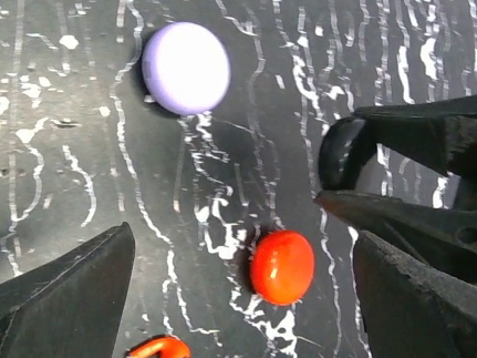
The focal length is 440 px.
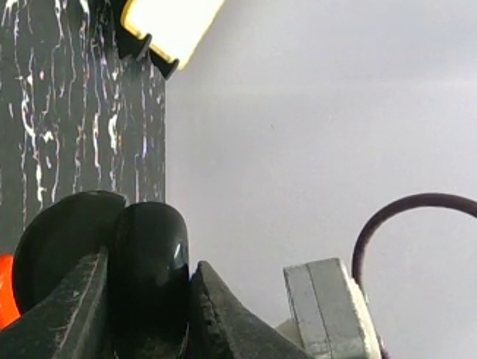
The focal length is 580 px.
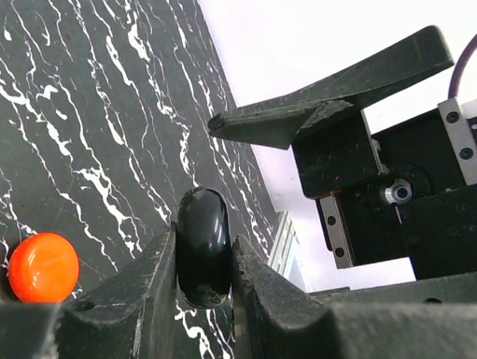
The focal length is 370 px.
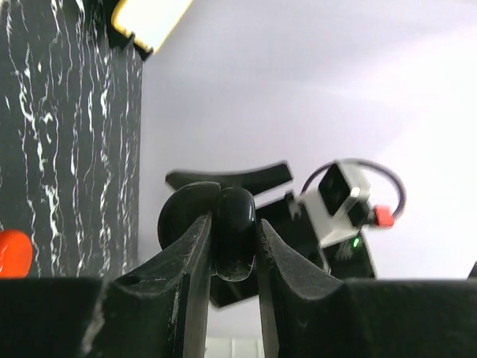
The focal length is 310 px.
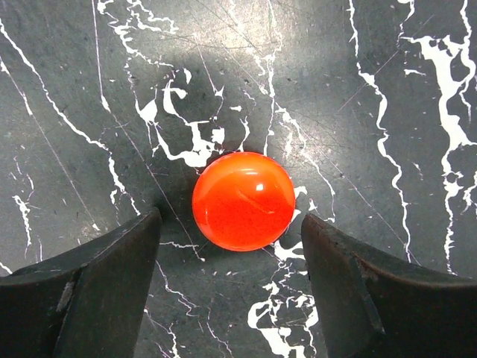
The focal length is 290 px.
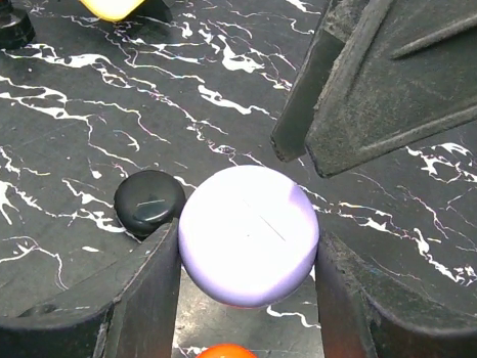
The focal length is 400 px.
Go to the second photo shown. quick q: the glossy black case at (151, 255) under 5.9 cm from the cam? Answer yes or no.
No
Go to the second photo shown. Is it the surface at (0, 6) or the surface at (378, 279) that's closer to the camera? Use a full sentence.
Depth-wise, of the surface at (0, 6) and the surface at (378, 279), the nearer is the surface at (0, 6).
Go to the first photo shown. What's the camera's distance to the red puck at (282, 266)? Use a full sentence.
The distance from the camera to the red puck at (282, 266) is 27.7 cm.
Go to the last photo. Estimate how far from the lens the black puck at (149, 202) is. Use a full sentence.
The range from the camera to the black puck at (149, 202) is 27.2 cm.
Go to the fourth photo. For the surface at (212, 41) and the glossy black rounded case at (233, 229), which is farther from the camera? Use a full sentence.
For the surface at (212, 41) versus the glossy black rounded case at (233, 229), the deeper object is the surface at (212, 41).
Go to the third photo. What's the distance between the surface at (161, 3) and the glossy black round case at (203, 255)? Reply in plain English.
Straight-line distance, the surface at (161, 3) to the glossy black round case at (203, 255): 46.0 cm.
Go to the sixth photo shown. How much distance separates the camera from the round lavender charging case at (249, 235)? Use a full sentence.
The range from the camera to the round lavender charging case at (249, 235) is 13.2 cm.
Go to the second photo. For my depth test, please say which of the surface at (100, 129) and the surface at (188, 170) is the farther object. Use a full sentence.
Of the two, the surface at (100, 129) and the surface at (188, 170), the farther is the surface at (188, 170).
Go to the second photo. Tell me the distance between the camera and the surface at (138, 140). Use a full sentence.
From where the picture was taken, the surface at (138, 140) is about 69.9 cm away.
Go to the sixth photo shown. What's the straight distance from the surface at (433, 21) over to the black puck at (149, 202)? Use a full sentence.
The straight-line distance between the surface at (433, 21) and the black puck at (149, 202) is 20.9 cm.
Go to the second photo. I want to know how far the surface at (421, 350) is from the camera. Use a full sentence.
The depth of the surface at (421, 350) is 83.5 cm.
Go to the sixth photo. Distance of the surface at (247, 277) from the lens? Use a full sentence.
In camera coordinates, the surface at (247, 277) has a depth of 13.0 cm.
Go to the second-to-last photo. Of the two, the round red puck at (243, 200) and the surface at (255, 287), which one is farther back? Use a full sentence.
Between the round red puck at (243, 200) and the surface at (255, 287), the more distant from the lens is the surface at (255, 287).
